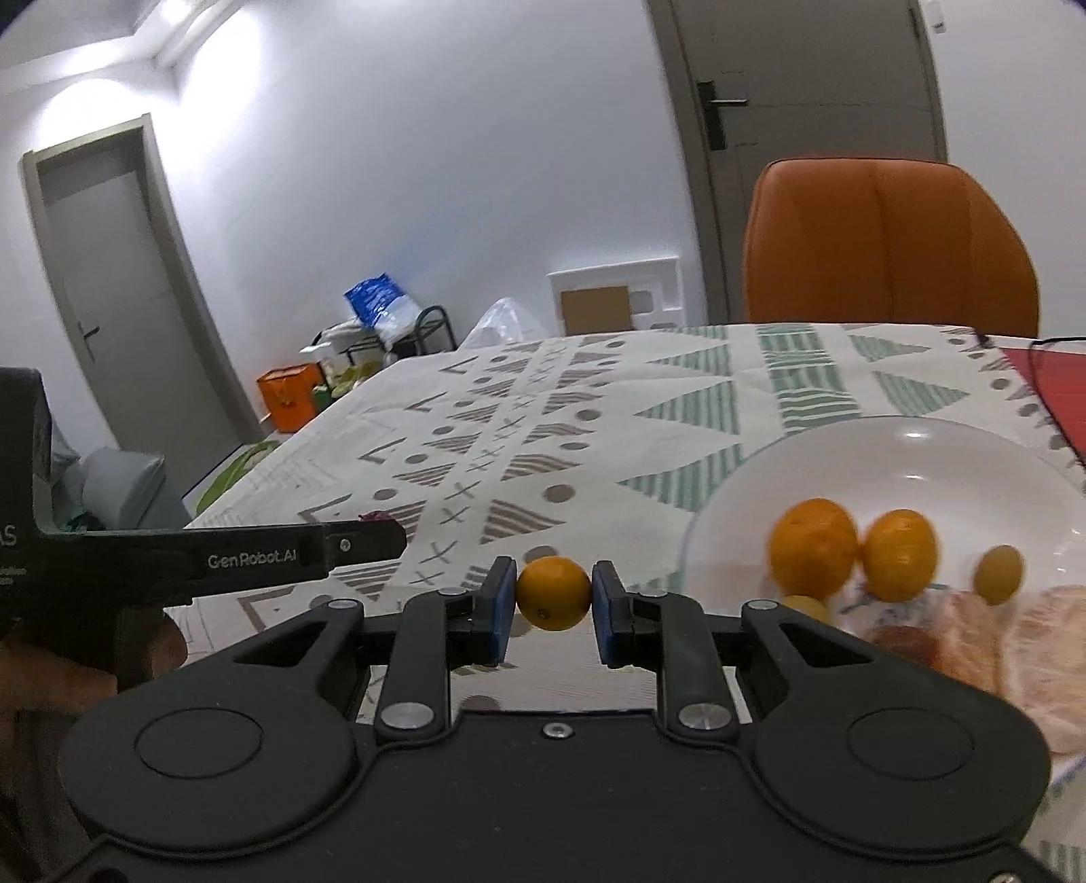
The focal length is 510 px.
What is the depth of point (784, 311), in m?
0.590
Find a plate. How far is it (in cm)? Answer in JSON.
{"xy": [978, 485], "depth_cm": 19.0}
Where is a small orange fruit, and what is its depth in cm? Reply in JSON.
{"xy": [552, 587], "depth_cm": 12.0}
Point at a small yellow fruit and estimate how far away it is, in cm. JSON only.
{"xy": [899, 553], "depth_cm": 16.4}
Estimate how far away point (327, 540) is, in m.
0.159
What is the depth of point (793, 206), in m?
0.580
